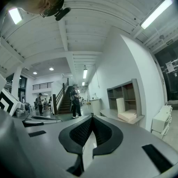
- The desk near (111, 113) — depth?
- about 99.1 cm
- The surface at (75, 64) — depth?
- about 243.3 cm
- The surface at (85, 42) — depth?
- about 139.1 cm
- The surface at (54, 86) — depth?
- about 317.5 cm
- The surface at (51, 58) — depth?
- about 151.4 cm
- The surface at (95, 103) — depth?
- about 192.7 cm
